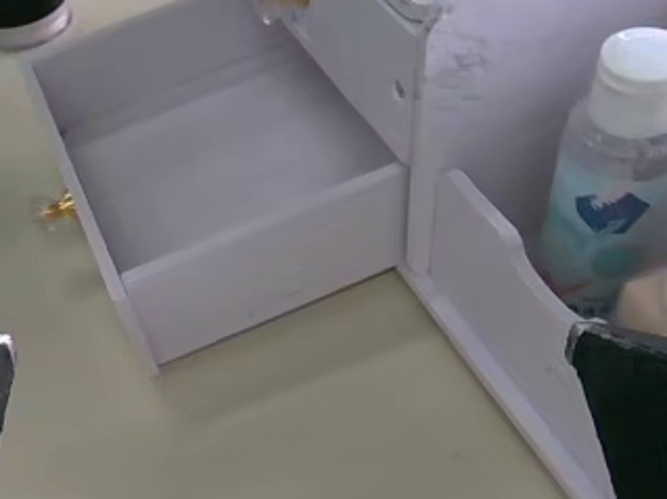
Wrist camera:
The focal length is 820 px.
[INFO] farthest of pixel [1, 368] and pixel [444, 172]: pixel [444, 172]
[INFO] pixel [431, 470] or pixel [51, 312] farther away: pixel [51, 312]
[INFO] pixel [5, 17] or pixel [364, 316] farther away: pixel [5, 17]
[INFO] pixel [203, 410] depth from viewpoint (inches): 11.7
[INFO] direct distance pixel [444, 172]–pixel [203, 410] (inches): 4.7
